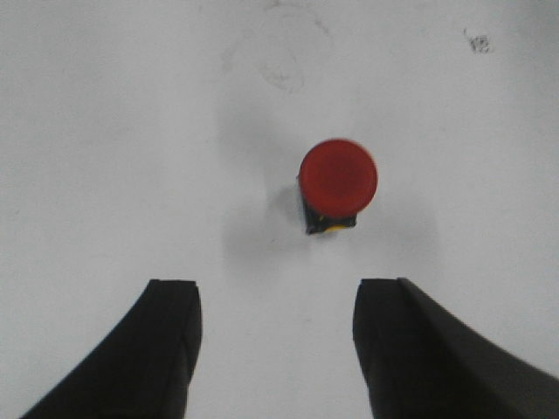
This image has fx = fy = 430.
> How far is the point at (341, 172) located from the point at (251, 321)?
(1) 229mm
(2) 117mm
(2)
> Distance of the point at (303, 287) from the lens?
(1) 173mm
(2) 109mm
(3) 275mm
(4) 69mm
(3)
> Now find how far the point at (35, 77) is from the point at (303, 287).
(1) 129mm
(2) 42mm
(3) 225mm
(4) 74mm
(3)
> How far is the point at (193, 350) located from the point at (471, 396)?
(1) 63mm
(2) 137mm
(1)
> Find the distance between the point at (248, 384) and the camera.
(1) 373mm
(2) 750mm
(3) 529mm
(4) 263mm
(4)
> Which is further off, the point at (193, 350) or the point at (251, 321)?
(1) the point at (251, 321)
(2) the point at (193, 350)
(1)
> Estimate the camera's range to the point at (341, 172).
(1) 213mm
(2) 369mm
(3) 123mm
(1)
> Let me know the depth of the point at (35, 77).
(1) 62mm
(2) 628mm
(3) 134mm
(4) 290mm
(4)
